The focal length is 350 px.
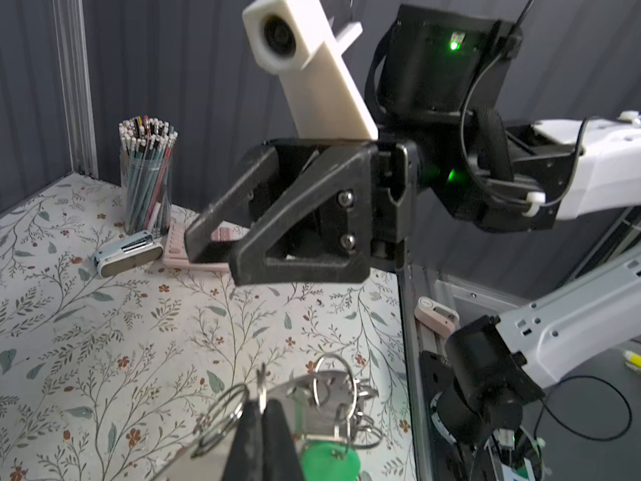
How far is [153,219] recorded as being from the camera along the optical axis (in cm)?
58.7

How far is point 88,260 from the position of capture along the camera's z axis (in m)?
0.521

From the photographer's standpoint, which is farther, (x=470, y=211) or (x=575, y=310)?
(x=575, y=310)

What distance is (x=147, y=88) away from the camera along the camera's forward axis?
2.069ft

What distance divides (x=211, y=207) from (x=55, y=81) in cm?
68.2

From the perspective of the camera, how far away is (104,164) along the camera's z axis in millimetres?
730

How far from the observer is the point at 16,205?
1.874ft

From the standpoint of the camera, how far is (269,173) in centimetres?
20.2

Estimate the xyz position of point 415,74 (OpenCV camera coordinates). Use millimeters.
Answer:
(57, -97, 229)

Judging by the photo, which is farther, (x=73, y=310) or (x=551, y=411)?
(x=551, y=411)

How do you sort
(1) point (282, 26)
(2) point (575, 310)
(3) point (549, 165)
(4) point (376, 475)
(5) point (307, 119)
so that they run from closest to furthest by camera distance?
(1) point (282, 26) < (5) point (307, 119) < (3) point (549, 165) < (2) point (575, 310) < (4) point (376, 475)

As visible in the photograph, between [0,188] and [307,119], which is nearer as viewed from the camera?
[307,119]

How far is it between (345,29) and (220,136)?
21.26 inches

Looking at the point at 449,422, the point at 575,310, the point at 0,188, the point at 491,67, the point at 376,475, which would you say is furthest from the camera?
the point at 0,188

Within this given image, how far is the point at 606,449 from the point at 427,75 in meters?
0.577

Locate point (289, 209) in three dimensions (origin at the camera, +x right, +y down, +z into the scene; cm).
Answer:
(-1.5, -1.3, 15.8)

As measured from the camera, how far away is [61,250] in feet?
1.708

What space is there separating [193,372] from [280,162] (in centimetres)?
34.2

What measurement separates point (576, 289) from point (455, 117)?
0.843ft

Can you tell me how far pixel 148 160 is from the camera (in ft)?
1.701

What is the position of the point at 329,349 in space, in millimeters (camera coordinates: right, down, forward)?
(8, 149, 542)

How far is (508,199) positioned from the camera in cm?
25.8

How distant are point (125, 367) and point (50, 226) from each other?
31.4 centimetres
